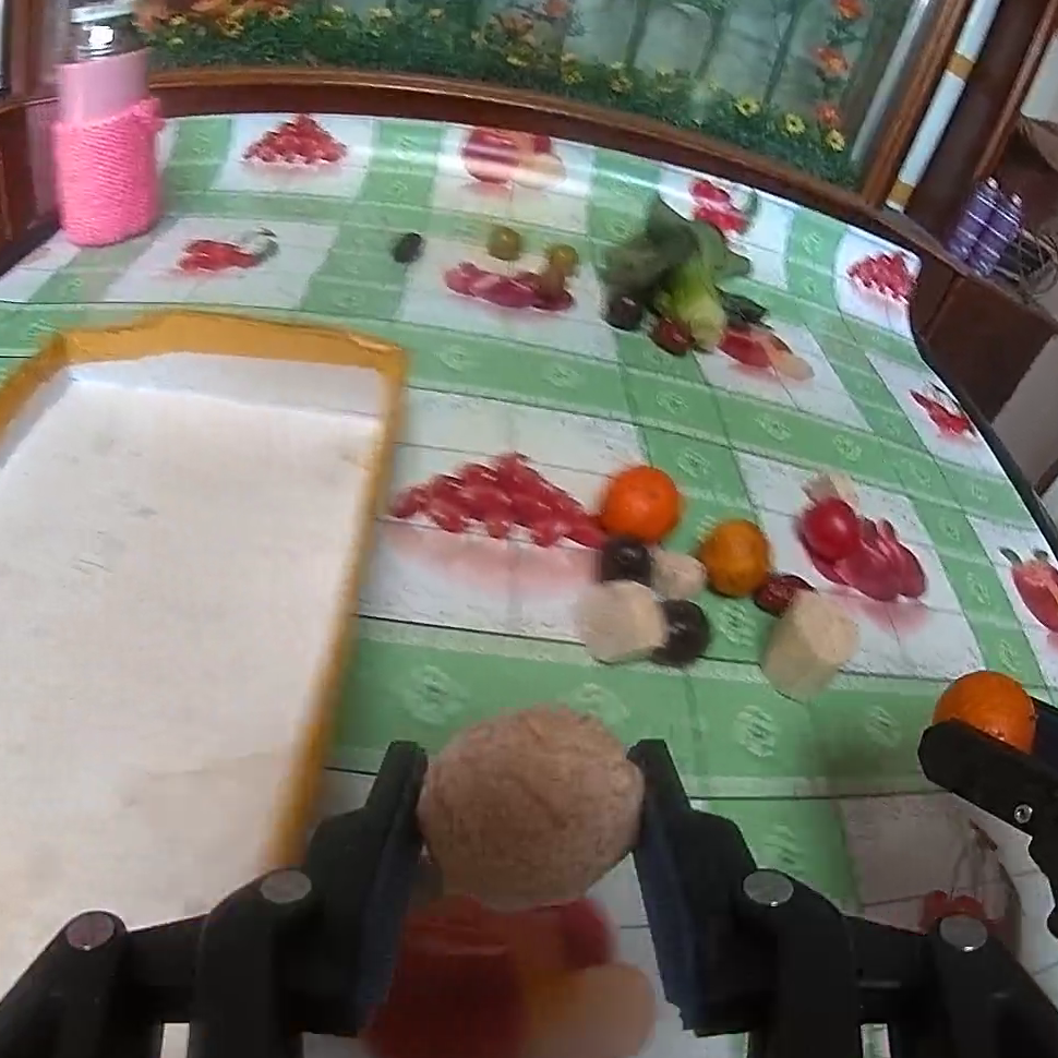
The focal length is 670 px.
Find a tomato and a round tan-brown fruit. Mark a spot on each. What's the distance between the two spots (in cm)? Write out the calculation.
Tomato: pixel (831, 524), depth ≈ 29.7 cm
Round tan-brown fruit: pixel (527, 798), depth ≈ 9.7 cm
Difference in the image plane ≈ 16.0 cm
Depth difference = 29.7 - 9.7 = 20.0 cm
Distance = √(difference in the image plane² + depth difference²) = √(16.0² + 20.0²) = 25.6 cm
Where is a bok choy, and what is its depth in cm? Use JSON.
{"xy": [686, 281], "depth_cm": 40.2}
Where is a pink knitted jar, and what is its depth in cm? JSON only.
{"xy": [105, 152], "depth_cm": 30.9}
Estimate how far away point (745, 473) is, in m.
0.339
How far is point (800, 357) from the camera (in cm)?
45.8
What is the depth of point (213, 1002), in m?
0.052
